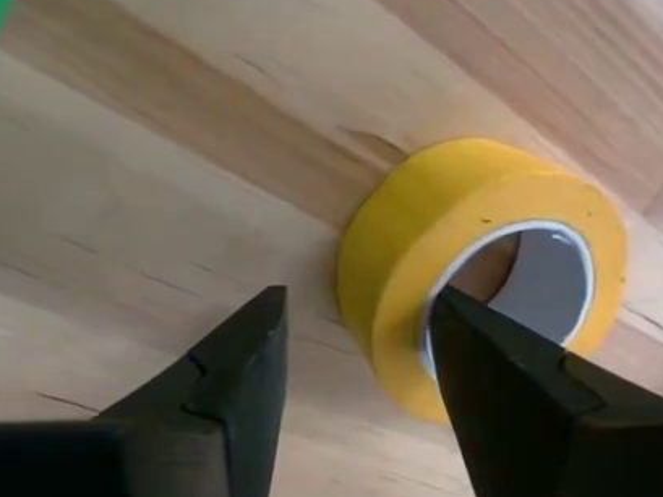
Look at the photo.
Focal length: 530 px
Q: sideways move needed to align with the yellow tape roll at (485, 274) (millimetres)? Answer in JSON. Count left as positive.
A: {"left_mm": -33}
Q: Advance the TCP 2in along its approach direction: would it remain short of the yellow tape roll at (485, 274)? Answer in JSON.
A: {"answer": false}
